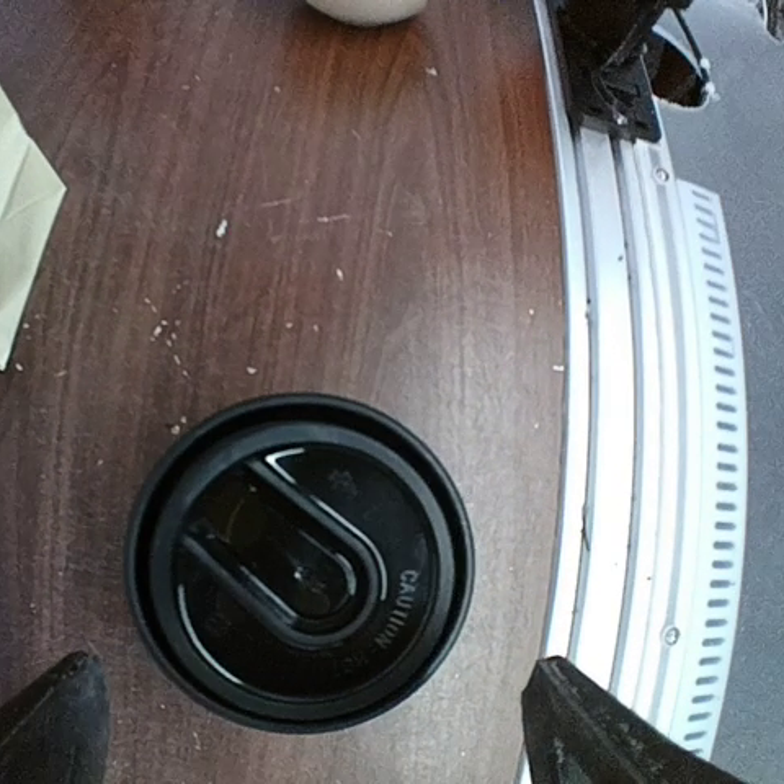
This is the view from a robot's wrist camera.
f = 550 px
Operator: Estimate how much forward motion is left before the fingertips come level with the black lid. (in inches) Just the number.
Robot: 1.4
